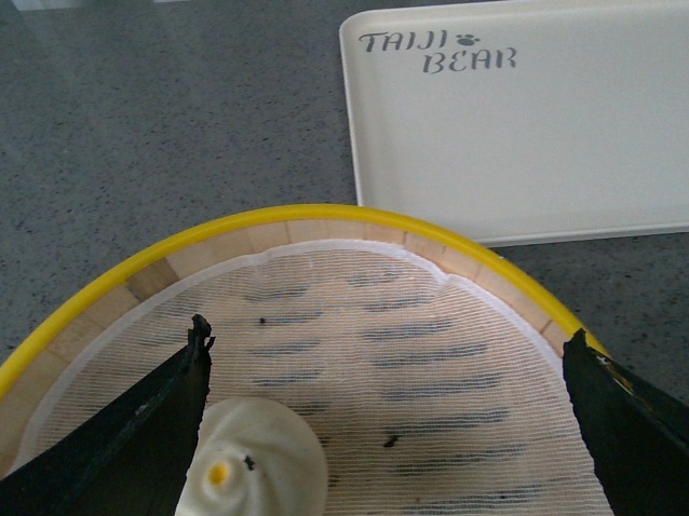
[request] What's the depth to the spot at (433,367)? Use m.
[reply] 0.179
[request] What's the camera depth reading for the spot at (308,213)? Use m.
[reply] 0.183
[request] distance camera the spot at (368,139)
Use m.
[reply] 0.303
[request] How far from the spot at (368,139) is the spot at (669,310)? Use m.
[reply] 0.203
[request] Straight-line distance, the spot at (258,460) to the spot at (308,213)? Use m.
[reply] 0.097
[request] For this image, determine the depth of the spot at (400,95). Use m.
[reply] 0.336
